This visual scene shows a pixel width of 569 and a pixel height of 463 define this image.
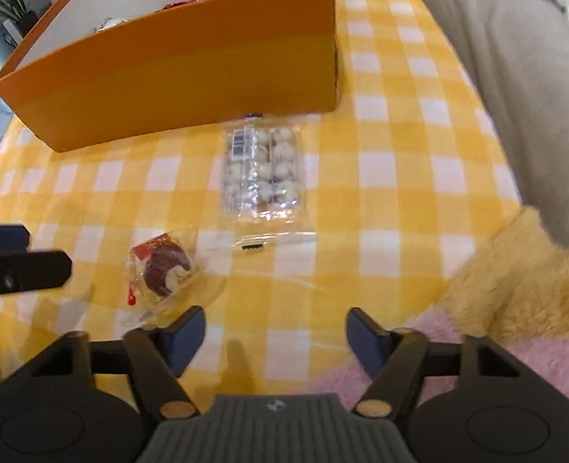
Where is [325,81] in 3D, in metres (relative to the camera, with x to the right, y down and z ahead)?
(0.030, -0.111, 0.230)

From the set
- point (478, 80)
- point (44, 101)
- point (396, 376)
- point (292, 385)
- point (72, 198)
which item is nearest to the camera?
point (396, 376)

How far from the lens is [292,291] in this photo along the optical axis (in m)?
0.21

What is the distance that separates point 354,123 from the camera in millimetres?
252

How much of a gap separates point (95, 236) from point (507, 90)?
522mm

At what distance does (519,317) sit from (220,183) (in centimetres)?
21.8

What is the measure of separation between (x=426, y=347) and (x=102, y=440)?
0.08 metres

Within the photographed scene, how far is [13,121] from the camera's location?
0.33 meters

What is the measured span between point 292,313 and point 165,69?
7.54 inches

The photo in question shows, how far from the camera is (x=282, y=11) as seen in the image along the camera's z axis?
175 mm

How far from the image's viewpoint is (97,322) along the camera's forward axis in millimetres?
213

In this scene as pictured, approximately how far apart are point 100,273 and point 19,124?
11.24 inches

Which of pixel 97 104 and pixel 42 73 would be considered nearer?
pixel 42 73

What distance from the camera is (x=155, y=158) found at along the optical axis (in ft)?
0.86

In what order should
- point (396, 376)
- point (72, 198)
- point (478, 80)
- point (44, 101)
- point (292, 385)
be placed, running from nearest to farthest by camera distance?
point (396, 376) → point (292, 385) → point (44, 101) → point (72, 198) → point (478, 80)

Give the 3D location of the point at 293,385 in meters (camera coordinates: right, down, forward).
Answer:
(0.006, 0.091, 0.184)

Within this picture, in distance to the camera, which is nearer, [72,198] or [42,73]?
[42,73]

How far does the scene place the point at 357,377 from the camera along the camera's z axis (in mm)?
174

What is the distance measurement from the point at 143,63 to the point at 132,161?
0.305ft

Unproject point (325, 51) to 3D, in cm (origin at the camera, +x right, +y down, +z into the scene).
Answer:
(2.9, -12.3, 20.4)

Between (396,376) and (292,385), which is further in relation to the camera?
(292,385)

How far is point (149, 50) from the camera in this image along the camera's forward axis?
0.19 m

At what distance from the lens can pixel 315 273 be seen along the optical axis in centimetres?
20.9
